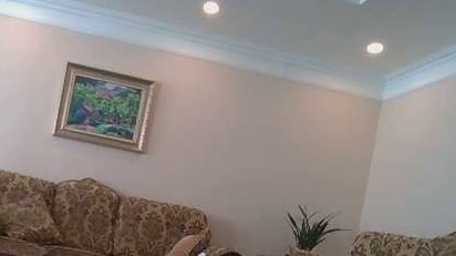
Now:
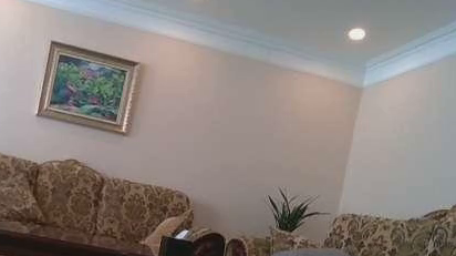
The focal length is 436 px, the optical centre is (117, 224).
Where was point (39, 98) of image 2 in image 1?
[56, 118]
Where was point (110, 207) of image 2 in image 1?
[126, 226]
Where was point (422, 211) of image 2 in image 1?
[448, 229]
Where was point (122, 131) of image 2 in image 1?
[138, 149]
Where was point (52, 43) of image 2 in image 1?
[68, 64]
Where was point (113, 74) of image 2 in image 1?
[129, 93]
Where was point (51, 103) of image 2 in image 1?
[68, 123]
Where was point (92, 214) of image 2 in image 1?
[109, 233]
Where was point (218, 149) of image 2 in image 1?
[235, 165]
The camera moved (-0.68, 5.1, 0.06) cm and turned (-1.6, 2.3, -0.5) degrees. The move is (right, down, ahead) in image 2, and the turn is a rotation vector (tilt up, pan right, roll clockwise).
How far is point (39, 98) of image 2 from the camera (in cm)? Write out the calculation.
In image 1: (56, 118)
Lens distortion: small
Corrected for the turn = (56, 118) rotated by (1.6, -2.3, 0.5) degrees = (39, 104)
Parallax in y = 104 - 98 = 6 px, too small to triangulate
Estimated depth ≈ 371.9 cm
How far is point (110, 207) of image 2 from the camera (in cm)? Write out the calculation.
In image 1: (126, 226)
Lens distortion: small
Corrected for the turn = (126, 226) rotated by (1.6, -2.3, 0.5) degrees = (109, 214)
Parallax in y = 214 - 207 = 7 px, too small to triangulate
Estimated depth ≈ 351.9 cm
